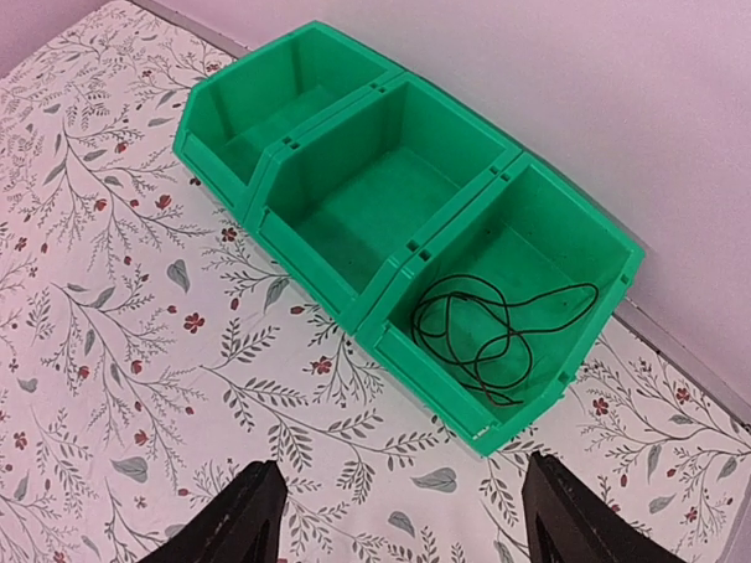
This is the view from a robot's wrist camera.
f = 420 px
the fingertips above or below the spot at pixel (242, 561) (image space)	above
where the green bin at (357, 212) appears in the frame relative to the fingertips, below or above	above
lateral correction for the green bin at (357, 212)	left
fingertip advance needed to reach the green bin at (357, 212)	28 centimeters
